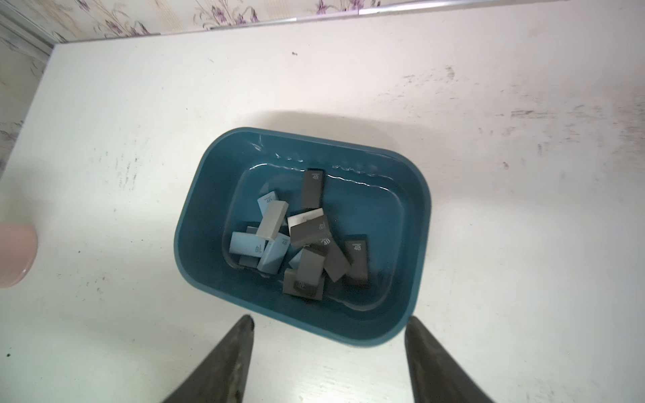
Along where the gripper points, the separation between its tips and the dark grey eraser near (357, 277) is 0.123 meters.
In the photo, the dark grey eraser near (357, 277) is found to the right of the gripper.
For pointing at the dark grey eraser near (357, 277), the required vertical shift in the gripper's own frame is down.
